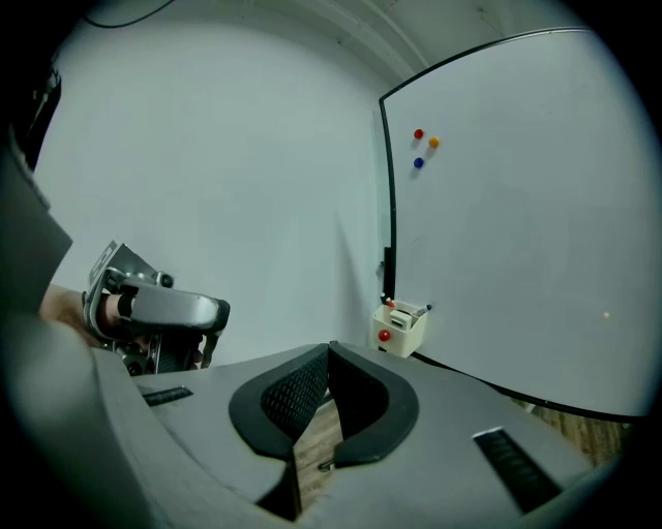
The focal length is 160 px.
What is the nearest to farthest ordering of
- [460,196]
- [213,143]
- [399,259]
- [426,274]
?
[460,196] < [426,274] < [399,259] < [213,143]

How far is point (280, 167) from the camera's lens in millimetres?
681

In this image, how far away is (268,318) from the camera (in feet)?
2.279

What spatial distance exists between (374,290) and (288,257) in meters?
0.721

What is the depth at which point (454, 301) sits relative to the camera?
0.308 meters

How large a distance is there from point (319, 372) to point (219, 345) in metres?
0.735

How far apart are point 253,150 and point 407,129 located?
0.647 m

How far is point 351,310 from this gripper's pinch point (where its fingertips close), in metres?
0.960

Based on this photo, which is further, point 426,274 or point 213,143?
point 213,143

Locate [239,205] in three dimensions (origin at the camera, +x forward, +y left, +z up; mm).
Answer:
(592, 392, 249)

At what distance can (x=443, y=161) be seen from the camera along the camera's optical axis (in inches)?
11.70

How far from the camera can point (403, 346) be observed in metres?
0.329

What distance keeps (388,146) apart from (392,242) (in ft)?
1.055

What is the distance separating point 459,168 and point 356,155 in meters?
0.896

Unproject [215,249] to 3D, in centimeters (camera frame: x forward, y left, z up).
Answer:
(55.0, 46.8, 5.5)

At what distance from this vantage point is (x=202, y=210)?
1.655ft

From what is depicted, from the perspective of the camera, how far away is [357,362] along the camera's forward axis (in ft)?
0.263

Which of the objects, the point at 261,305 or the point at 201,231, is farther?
the point at 261,305

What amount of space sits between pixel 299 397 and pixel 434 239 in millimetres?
413

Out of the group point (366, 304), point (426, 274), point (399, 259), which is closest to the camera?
point (426, 274)

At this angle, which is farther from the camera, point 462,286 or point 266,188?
point 266,188

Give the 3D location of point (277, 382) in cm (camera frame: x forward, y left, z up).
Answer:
(6.1, 2.5, -5.7)

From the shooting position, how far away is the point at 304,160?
29.58 inches

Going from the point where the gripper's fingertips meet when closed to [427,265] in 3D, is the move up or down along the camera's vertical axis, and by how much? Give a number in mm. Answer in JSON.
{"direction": "up", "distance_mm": 48}

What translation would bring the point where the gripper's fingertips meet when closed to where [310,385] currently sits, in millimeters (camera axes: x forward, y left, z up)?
(-25, 5, -23)

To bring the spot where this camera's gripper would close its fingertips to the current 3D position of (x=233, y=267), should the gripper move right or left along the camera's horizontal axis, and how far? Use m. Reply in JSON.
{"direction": "left", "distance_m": 0.404}

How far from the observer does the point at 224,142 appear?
51.2 centimetres
